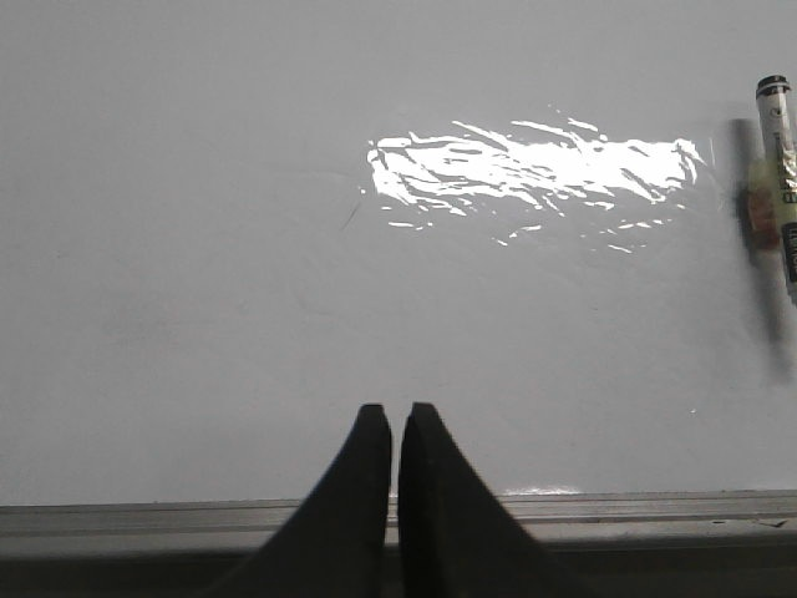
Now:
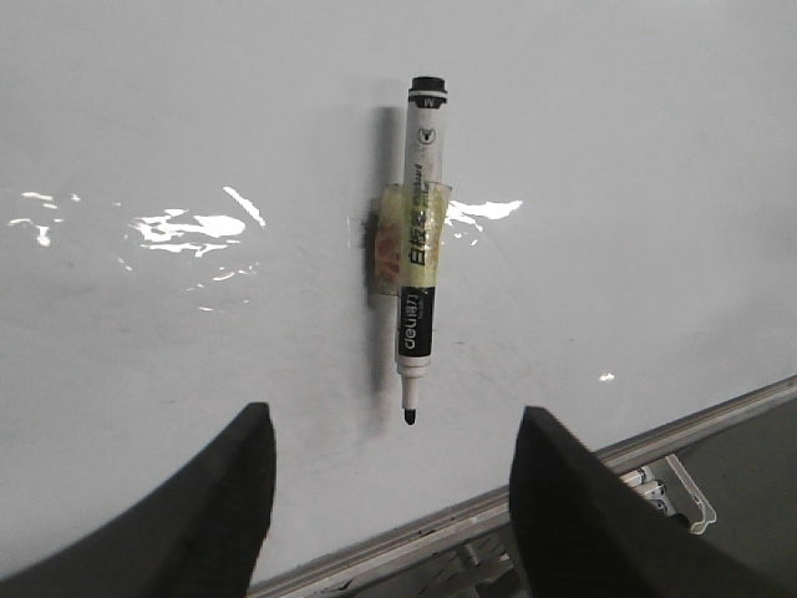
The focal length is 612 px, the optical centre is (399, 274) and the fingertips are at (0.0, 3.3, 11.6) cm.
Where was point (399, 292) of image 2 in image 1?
[779, 234]
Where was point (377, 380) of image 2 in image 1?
[774, 331]
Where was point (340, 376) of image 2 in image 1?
[735, 319]
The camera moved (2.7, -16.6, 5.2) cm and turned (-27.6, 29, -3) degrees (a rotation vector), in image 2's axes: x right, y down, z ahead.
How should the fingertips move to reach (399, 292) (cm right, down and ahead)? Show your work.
Same point in image 1: (779, 234)
Lens distortion: small
With the camera's turn undone = (779, 234) rotated by (27.6, -29, 3) degrees = (459, -55)
Disparity in y = -55 - 292 = -347 px
Pixels from centre = -55 - 274 = -329 px
Depth = (focal length × move down - pixels from centre × move ahead) / disparity = (612 × (-16.6) - (-329) × 5.2) / (-347) = (-10159.2 - (-1710.8)) / (-347) = -8448.4 / (-347) = 24.3 cm
Right of the camera = (x - centre x) × depth / focal length = (399 - 399) × 24.3 / 612 = 0.0 cm
Down from the camera = (y - centre y) × depth / focal length = (292 - 274) × 24.3 / 612 = 0.7 cm
From the fingertips = (right, down, depth) - fingertips = (0.0, 0.7, 24.3) - (0.0, 3.3, 11.6) = (0.0, -2.6, 12.7) cm
Between the fingers? no
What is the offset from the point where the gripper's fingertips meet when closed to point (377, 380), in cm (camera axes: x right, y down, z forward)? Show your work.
Same point in image 1: (774, 331)
Lens distortion: small
With the camera's turn undone = (774, 331) rotated by (27.6, -29, 3) degrees = (437, 43)
Disparity in y = 43 - 380 = -337 px
Pixels from centre = 43 - 274 = -231 px
Depth = (focal length × move down - pixels from centre × move ahead) / disparity = (612 × (-16.6) - (-231) × 5.2) / (-337) = (-10159.2 - (-1201.2)) / (-337) = -8958 / (-337) = 26.6 cm
Right of the camera = (x - centre x) × depth / focal length = (377 - 399) × 26.6 / 612 = -1.0 cm
Down from the camera = (y - centre y) × depth / focal length = (380 - 274) × 26.6 / 612 = 4.6 cm
From the fingertips = (right, down, depth) - fingertips = (-1.0, 4.6, 26.6) - (0.0, 3.3, 11.6) = (-1.0, 1.3, 15.0) cm
Between the fingers? no
